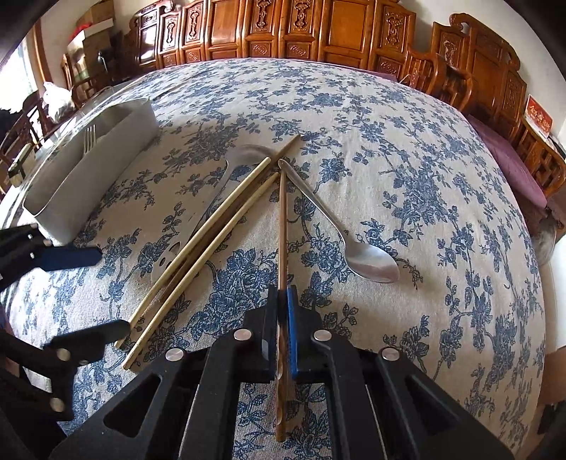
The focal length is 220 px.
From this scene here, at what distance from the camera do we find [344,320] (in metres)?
0.122

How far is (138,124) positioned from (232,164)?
0.145m

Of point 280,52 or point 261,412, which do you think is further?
point 280,52

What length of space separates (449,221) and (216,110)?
0.324 meters

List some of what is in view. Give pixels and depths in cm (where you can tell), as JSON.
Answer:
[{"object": "metal spoon", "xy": [368, 262], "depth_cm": 14.2}, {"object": "blue floral cloth", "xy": [424, 176], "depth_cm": 19.5}, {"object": "purple cushion", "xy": [512, 166]}, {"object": "dark brown chopstick", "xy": [282, 226], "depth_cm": 15.4}]

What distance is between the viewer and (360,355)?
7.3 centimetres

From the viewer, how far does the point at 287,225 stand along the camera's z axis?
158 millimetres

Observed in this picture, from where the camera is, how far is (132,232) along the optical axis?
15.5 cm

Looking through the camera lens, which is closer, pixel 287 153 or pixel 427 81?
pixel 287 153

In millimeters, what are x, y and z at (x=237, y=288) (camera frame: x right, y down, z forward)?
(-28, 31, 133)

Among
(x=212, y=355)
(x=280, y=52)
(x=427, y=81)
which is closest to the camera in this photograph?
(x=212, y=355)

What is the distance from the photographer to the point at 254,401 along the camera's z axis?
0.096 metres

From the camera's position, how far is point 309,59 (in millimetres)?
866

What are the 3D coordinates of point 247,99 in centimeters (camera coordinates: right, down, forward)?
(-5.3, -21.4, 28.3)

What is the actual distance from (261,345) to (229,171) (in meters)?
0.159

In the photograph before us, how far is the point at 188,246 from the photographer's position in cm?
14.1

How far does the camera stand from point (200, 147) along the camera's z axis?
21.4 centimetres

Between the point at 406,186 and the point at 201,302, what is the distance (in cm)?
20.5
